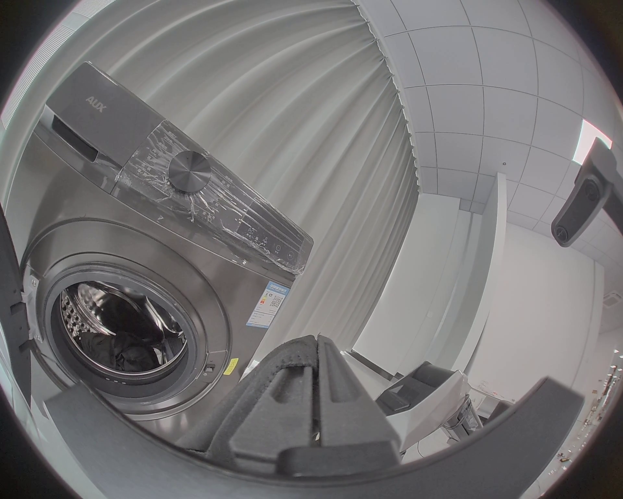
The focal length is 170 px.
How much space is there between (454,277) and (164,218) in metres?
2.854

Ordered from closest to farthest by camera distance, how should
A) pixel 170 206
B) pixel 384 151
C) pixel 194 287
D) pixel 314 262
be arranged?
pixel 170 206 < pixel 194 287 < pixel 314 262 < pixel 384 151

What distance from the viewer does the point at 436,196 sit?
2406mm

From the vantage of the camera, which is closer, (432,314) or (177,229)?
(177,229)

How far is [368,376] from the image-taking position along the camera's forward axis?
171.8cm

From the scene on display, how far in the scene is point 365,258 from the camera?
1.570m

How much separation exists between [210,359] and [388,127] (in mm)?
1936

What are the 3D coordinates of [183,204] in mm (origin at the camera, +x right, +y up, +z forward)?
(-173, 61, 192)

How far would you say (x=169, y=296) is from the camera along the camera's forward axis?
0.213 m

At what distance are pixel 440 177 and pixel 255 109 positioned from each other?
8.748 feet

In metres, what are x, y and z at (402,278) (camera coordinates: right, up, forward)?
(1.335, -0.429, 2.281)

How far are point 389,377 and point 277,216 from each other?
256.4 centimetres

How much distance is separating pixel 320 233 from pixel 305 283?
32.9 cm

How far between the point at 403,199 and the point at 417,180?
0.836m

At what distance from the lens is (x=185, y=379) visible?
0.811 ft

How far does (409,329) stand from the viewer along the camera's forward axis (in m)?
1.958

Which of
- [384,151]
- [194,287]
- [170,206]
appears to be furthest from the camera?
[384,151]

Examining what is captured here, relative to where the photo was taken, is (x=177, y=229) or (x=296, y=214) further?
(x=296, y=214)

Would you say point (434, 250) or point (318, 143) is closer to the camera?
point (318, 143)

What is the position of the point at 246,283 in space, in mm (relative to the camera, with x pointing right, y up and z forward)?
(-122, -64, 302)

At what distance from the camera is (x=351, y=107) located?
0.951 m

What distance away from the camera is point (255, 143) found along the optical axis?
24.45 inches

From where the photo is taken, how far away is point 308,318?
3.978 feet
